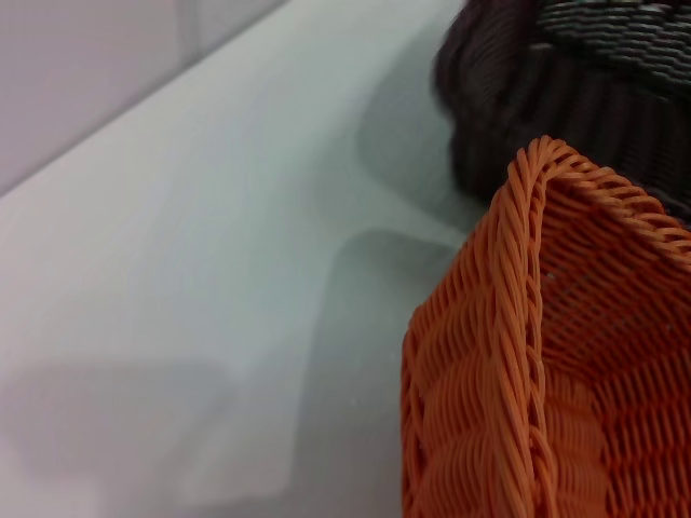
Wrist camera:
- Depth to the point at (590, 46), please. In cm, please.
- About 52.0 cm from the camera.
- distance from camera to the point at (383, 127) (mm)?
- It's 437 mm away.
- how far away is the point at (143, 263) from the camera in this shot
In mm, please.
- Depth: 370 mm.
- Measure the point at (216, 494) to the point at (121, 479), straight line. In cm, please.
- Roughly 4.5 cm in a straight line.
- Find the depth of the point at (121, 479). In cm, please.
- Approximately 31.2 cm.
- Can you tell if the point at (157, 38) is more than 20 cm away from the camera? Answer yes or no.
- yes
